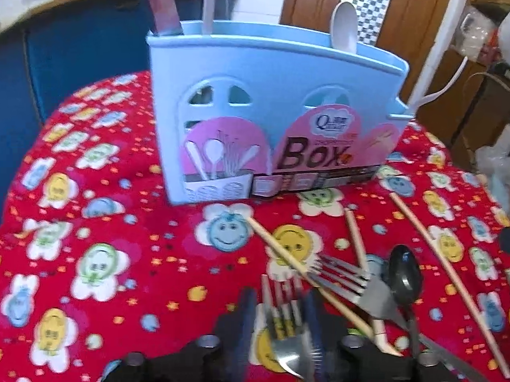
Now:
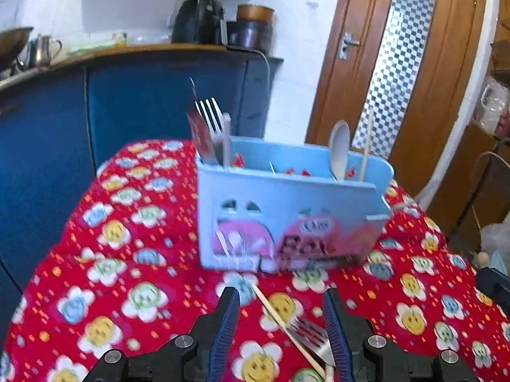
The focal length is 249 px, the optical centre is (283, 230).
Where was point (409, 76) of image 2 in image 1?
[382, 2]
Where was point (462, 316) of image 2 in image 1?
[491, 240]
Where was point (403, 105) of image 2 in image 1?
[376, 29]
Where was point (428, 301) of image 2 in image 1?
[456, 223]
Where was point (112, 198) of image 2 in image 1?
[54, 149]
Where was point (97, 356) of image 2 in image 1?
[56, 370]
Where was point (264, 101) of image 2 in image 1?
hidden
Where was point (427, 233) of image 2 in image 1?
[433, 148]
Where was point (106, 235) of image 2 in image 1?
[48, 195]
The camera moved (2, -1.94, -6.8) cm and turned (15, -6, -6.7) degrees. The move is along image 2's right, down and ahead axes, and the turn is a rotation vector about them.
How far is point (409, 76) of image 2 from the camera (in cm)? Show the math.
In image 1: (382, 2)
Lens distortion: too large to triangulate
Estimated depth ≈ 110.6 cm
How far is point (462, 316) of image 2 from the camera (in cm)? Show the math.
In image 1: (491, 240)
Lens distortion: too large to triangulate
Estimated depth ≈ 22.8 cm
